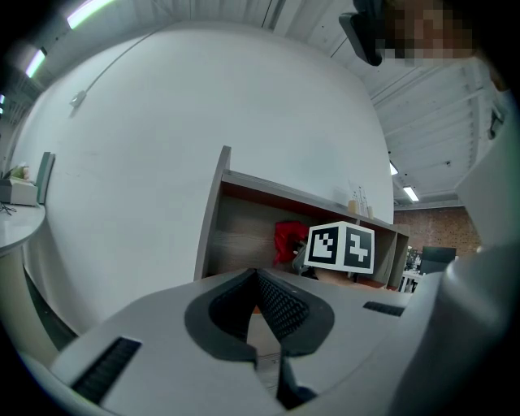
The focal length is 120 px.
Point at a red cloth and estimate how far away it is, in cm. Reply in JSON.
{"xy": [288, 233], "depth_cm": 31.2}
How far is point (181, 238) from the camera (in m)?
0.267
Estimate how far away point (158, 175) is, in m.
0.263
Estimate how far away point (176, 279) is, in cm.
25.2
